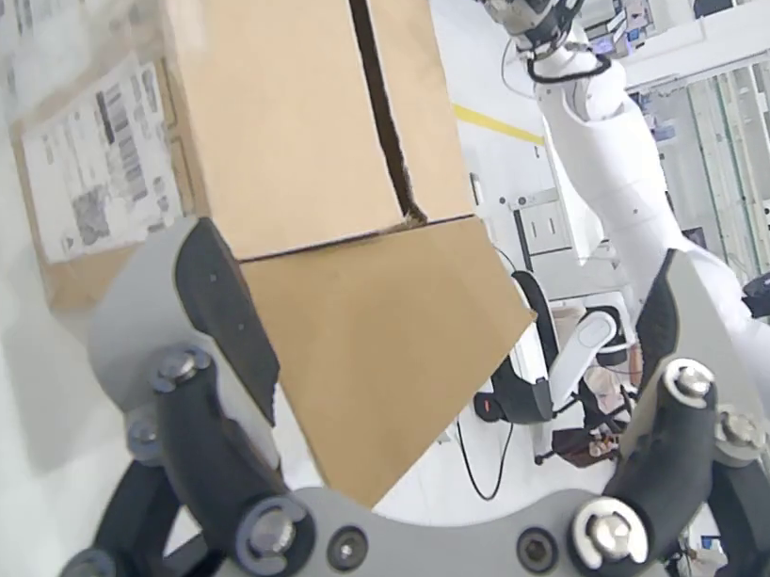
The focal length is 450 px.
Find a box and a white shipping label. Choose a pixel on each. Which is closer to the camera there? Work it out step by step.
Box: at (194, 47), depth ≈ 19.1 cm
White shipping label: at (103, 182), depth ≈ 21.3 cm
Compare the depths: 19.1 < 21.3
Closer to the camera: box
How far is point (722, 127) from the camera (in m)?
5.987
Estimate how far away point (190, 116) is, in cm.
18.3
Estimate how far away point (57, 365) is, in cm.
25.6
